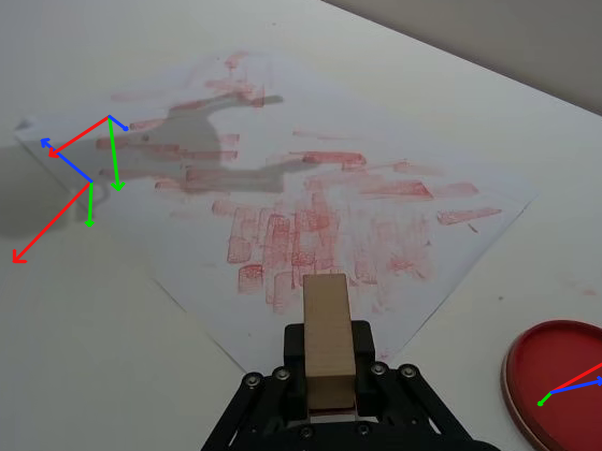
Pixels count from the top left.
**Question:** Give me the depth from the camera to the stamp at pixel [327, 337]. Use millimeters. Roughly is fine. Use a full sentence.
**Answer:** The distance between the camera and the stamp at pixel [327, 337] comes out to 153 millimeters.

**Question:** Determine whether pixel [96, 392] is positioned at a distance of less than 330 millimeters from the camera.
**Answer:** yes

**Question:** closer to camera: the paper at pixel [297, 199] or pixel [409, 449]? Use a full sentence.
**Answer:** Of pixel [409, 449] and the paper at pixel [297, 199], the one nearer the lens is pixel [409, 449].

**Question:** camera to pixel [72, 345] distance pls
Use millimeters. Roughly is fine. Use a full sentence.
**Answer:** From the viewpoint of this photo, pixel [72, 345] is 182 millimeters away.

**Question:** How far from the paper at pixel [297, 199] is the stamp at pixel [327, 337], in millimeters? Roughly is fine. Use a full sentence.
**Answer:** The distance separating the stamp at pixel [327, 337] and the paper at pixel [297, 199] is roughly 111 millimeters.

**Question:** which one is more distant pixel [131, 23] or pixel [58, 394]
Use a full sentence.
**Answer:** Given pixel [131, 23] and pixel [58, 394], the farther one from the lens is pixel [131, 23].

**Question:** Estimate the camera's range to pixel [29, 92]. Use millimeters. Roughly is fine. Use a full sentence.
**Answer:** The range from the camera to pixel [29, 92] is 326 millimeters.

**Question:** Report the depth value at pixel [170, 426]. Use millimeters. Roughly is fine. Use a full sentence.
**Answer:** The camera is separated from pixel [170, 426] by 158 millimeters.

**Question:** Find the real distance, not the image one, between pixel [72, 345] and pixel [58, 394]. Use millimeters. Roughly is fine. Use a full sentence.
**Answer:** From pixel [72, 345] to pixel [58, 394] it is 21 millimeters.

